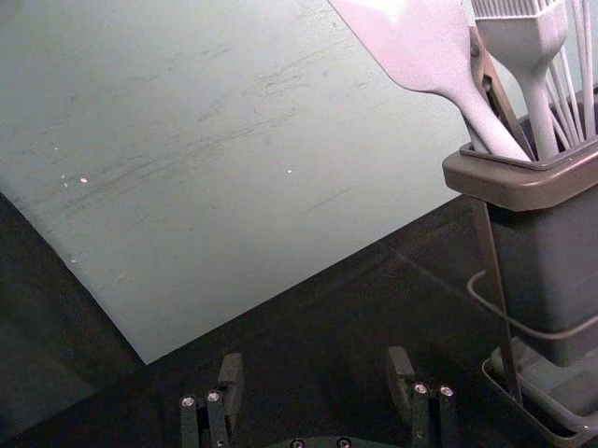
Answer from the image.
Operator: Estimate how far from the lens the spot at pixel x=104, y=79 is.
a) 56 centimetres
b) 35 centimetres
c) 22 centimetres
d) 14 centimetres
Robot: a
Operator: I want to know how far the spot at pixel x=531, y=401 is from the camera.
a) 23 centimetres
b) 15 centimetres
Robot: a
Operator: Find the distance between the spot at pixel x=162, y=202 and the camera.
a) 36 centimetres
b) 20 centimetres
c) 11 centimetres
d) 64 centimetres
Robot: d
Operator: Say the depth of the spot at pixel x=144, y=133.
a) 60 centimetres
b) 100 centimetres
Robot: a
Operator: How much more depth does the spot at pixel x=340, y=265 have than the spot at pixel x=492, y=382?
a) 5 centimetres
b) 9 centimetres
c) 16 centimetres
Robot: c
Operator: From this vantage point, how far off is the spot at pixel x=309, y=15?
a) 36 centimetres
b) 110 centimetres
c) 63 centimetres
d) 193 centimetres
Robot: c
